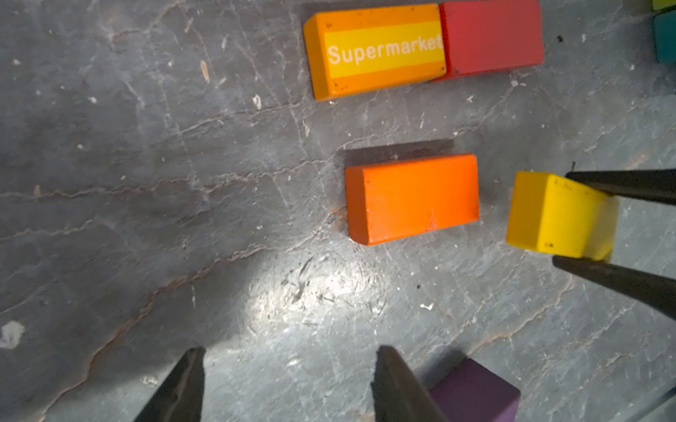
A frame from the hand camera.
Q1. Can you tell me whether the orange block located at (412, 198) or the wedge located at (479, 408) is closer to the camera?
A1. The orange block

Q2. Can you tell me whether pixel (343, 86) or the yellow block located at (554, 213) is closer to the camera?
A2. Pixel (343, 86)

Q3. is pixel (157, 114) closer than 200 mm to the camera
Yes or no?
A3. Yes

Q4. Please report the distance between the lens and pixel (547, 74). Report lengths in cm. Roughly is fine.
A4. 21 cm

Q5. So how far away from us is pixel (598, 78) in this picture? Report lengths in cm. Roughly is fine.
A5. 23 cm

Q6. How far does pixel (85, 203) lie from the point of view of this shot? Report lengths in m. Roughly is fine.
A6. 0.10 m

